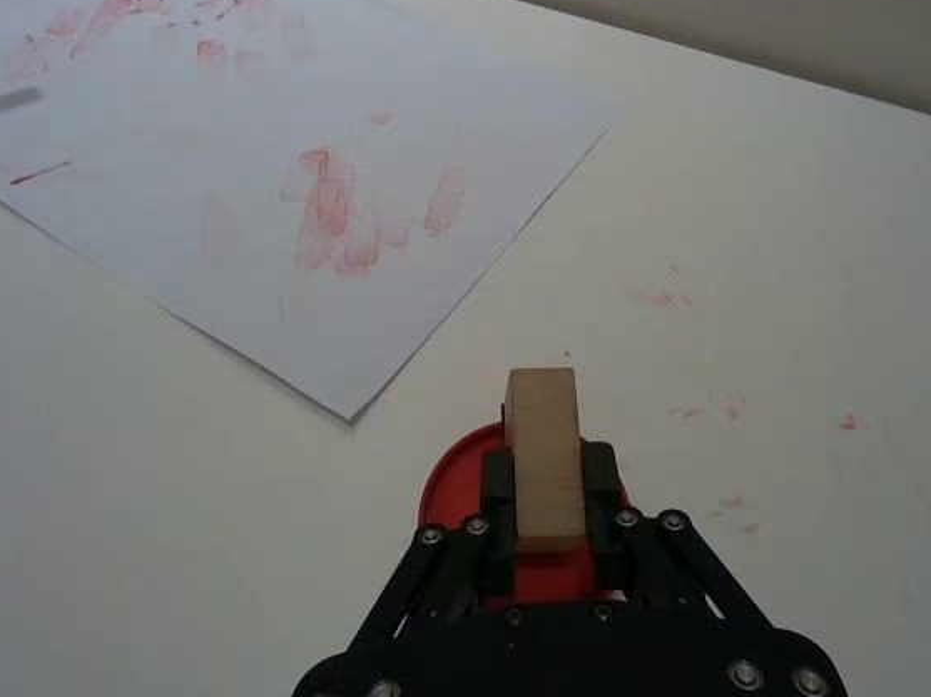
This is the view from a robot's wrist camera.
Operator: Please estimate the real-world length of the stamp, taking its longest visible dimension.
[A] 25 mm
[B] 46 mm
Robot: B
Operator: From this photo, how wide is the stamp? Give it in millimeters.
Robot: 17 mm
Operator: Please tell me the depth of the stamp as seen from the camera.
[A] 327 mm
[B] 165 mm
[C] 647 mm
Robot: B
